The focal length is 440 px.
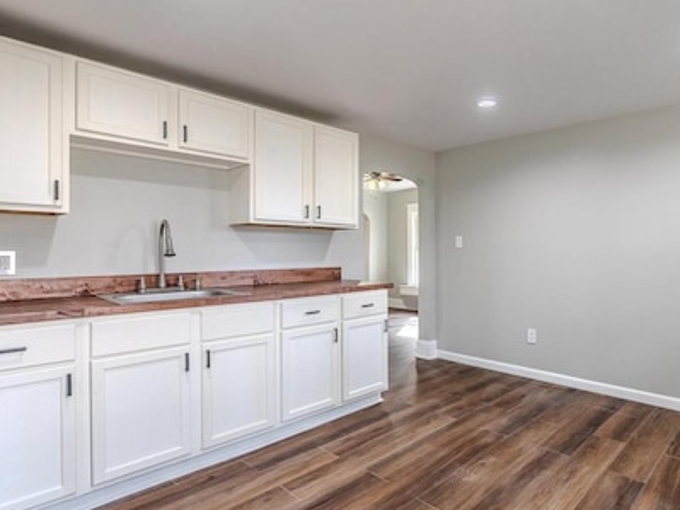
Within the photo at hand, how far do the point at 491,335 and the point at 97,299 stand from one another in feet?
11.0

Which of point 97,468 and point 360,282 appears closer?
point 97,468

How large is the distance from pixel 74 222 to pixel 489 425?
2882mm

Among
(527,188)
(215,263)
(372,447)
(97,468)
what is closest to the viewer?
(97,468)

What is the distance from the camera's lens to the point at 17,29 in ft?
8.23

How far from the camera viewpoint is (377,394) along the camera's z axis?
11.5 ft

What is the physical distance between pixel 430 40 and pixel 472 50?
0.89ft

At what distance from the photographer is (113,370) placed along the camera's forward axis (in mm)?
2303

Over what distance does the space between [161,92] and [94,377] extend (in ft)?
5.15

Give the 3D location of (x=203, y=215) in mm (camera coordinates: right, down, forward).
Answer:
(-904, -274, 3227)

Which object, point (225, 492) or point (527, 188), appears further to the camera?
point (527, 188)

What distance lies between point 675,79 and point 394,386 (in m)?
3.19

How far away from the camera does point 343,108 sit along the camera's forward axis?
3.46 meters

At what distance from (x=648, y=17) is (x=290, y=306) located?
2.52 meters

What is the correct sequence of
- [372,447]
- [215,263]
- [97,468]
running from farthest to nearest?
[215,263], [372,447], [97,468]

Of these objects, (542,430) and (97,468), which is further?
(542,430)

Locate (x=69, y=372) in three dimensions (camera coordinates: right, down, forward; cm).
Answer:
(-118, 53, 219)

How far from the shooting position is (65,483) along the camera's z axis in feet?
7.18

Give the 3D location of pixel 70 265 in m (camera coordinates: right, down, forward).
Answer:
(-1.47, 0.06, 2.74)

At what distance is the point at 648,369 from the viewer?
3.14 meters

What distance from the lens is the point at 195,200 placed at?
3188 mm

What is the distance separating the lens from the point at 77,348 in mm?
2216

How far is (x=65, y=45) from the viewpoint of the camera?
2.64 m
